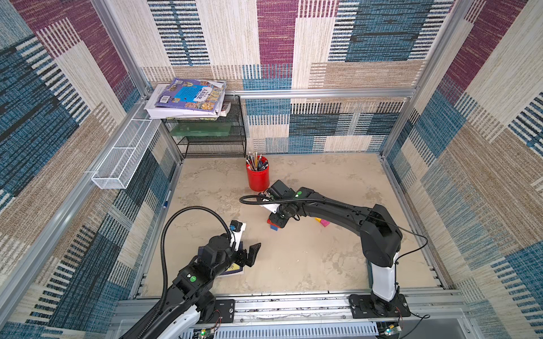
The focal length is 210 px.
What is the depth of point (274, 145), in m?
1.223
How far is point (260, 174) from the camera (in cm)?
97.1
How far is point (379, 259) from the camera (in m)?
0.509
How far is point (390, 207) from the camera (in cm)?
101.1
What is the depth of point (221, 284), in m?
0.811
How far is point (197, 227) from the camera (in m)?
0.960
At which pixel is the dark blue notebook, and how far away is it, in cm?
(235, 267), 82.9 cm
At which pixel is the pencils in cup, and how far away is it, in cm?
(255, 162), 102.5 cm
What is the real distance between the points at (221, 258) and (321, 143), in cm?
86.0
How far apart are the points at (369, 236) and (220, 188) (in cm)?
78.7
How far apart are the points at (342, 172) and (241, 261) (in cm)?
72.8
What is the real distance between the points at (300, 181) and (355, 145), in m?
0.409
